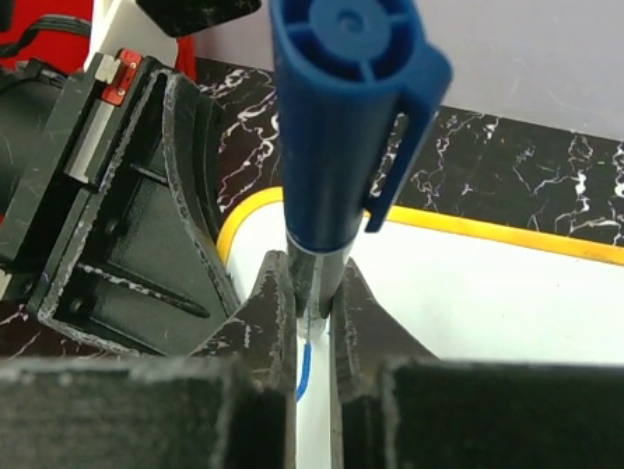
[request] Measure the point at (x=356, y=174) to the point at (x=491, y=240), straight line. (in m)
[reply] ~0.131 m.
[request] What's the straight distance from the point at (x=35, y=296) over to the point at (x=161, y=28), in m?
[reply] ~0.112 m.
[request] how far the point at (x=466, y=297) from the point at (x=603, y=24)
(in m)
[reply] ~0.404 m.
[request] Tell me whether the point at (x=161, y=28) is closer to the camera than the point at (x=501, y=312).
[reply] No.
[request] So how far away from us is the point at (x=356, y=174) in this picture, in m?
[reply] ~0.065 m.
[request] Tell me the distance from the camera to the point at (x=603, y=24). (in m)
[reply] ~0.466 m.
